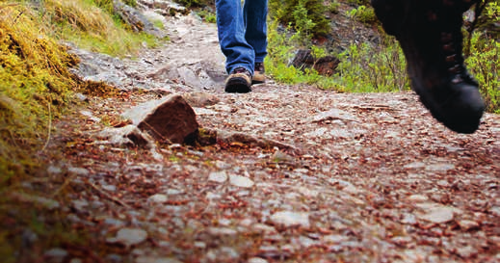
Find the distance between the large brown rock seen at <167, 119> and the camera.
1.91m
